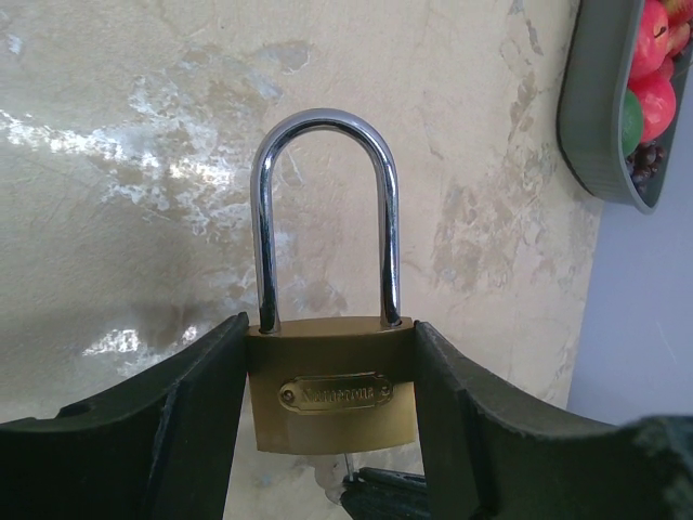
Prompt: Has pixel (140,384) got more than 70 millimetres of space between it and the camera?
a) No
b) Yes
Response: b) Yes

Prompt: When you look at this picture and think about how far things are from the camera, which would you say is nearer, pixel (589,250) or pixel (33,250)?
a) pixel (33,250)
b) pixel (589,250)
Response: a) pixel (33,250)

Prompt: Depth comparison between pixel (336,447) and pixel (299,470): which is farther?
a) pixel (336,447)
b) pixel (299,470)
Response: b) pixel (299,470)

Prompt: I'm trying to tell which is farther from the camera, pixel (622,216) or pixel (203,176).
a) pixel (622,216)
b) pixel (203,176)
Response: a) pixel (622,216)

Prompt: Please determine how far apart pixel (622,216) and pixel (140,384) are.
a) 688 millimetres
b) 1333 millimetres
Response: a) 688 millimetres

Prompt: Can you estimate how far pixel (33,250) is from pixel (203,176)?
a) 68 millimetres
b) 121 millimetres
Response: a) 68 millimetres

